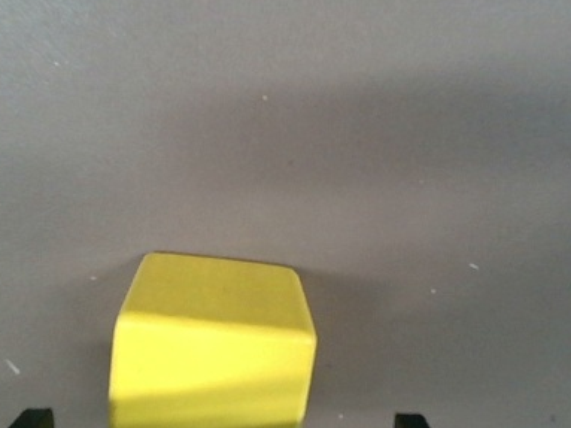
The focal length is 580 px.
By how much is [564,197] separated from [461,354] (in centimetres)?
6.2

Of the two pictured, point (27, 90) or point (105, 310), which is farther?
point (105, 310)

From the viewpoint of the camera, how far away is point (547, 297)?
19.6 centimetres

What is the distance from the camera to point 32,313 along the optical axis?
0.187m

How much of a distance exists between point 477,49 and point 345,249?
0.073 metres

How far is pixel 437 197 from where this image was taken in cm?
18.4

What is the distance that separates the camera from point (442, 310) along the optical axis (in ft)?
0.641

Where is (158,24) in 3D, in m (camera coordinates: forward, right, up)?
(0.165, -0.037, 0.054)

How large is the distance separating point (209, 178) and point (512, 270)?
104 mm

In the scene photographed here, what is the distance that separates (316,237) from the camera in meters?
0.185

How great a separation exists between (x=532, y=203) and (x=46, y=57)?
0.156 m

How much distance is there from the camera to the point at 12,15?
0.161 meters

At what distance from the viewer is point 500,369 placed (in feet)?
0.666

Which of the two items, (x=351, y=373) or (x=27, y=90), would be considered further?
(x=351, y=373)

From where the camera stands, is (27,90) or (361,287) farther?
(361,287)

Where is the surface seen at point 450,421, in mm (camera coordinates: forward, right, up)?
(208, 59, -74)

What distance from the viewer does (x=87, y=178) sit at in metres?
0.175

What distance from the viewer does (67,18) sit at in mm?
163

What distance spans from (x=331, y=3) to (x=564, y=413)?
6.48 inches

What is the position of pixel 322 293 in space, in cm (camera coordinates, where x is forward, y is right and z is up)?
(19.1, 1.2, -2.6)

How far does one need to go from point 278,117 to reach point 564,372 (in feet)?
0.443
